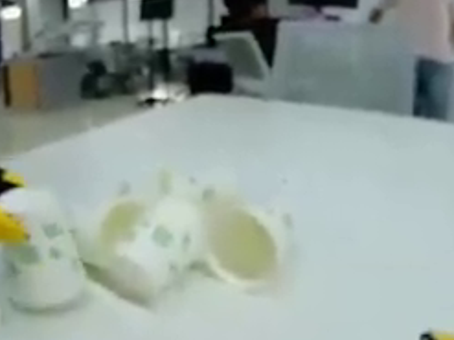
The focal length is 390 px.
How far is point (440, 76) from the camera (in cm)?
197.6
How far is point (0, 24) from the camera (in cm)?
526.5
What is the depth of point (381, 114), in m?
1.001
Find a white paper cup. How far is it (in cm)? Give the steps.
Position in the image: (164, 245)
Edge pixels: (118, 290), (199, 208)
Size in pixels = √((199 - 118)² + (290 - 208)²) = 115 px
Physical size ≈ 10.2 cm
Distance from the camera = focal length × physical size / size in pixels = 390 × 10.2 / 115 = 34.6 cm
